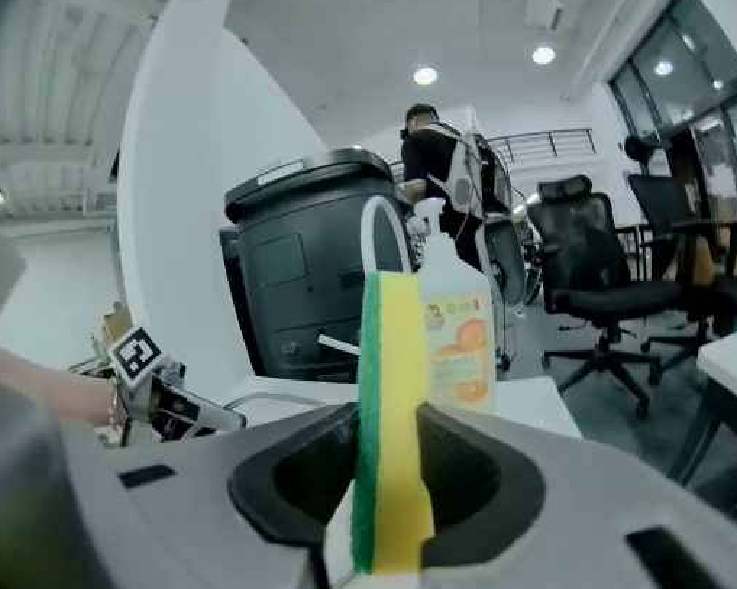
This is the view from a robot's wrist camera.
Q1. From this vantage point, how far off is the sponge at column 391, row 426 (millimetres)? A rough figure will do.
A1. 92 mm

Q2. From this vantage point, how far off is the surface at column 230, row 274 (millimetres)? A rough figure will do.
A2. 848 mm

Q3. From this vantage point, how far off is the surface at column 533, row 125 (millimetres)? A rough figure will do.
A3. 3723 mm

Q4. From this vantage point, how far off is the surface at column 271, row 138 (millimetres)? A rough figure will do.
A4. 2168 mm

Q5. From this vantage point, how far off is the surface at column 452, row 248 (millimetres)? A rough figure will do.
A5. 229 mm

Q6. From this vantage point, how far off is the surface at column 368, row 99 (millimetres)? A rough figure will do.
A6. 3779 mm

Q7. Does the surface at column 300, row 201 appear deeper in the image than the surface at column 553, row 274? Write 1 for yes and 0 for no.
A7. 0

